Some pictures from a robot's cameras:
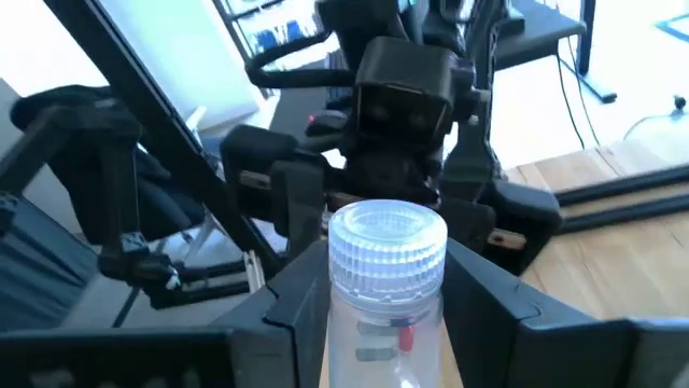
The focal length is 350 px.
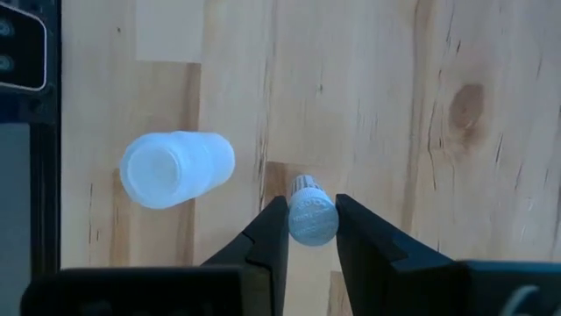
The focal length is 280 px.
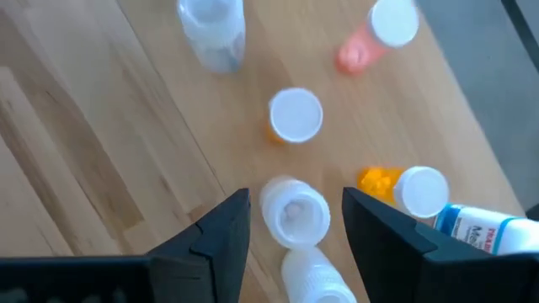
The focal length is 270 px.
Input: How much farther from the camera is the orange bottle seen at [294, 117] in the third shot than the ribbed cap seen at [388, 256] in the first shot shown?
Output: 51 millimeters
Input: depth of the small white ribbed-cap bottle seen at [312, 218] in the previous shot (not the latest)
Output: 96 millimeters
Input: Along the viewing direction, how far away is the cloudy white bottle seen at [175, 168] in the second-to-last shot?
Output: 111 millimeters
